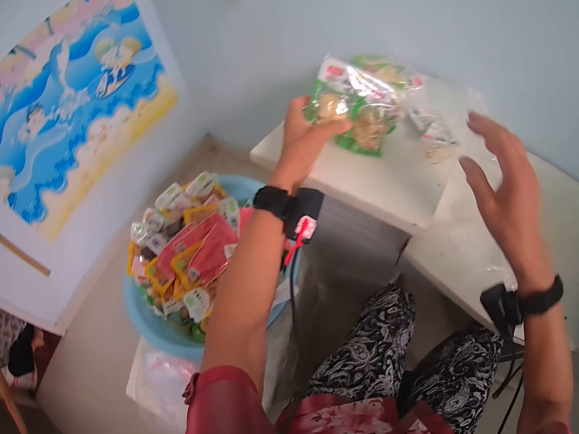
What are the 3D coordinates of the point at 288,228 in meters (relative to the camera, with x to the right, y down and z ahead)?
(-0.001, 0.014, 0.341)

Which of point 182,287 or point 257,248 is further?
point 182,287

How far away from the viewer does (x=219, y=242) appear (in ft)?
1.878

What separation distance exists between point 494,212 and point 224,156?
179.6 cm

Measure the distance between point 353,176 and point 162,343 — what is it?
56.8cm

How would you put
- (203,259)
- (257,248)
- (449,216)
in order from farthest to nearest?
(203,259) > (449,216) > (257,248)

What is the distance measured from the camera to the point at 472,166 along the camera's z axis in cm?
24.5

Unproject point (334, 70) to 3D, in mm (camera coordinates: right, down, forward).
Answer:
(62, -218, 363)

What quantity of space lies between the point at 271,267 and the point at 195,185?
17.46 inches

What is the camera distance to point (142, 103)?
1.195 m

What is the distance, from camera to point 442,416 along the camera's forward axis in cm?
37.4

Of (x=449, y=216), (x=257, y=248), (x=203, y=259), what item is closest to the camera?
(x=257, y=248)

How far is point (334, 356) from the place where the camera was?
1.759ft

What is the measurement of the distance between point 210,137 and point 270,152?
133.1cm

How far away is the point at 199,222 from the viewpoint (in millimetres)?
604

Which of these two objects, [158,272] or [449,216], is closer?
[449,216]

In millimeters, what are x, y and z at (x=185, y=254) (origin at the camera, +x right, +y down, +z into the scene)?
(-227, 80, 562)

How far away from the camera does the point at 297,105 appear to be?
0.411 m

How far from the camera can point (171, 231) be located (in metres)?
0.639

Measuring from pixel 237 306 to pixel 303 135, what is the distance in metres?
0.243

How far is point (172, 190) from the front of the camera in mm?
673

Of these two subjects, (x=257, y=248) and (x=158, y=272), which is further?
(x=158, y=272)

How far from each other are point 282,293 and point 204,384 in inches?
11.40
